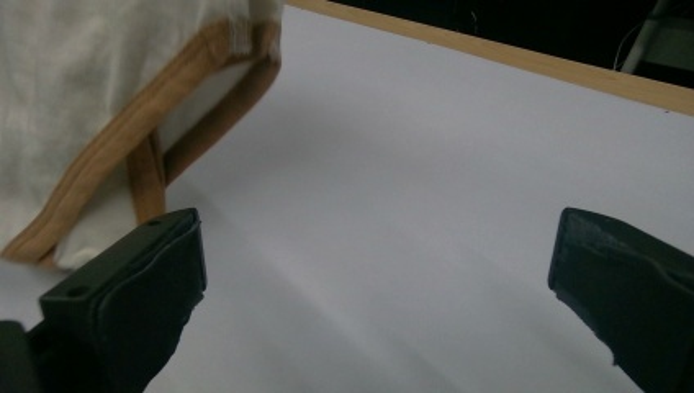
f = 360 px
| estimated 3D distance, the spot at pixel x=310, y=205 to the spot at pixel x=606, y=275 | 138 millimeters |
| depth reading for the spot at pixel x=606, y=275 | 71 millimeters |
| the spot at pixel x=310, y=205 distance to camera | 188 millimeters |
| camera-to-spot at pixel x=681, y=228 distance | 165 millimeters |
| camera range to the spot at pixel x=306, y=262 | 161 millimeters |
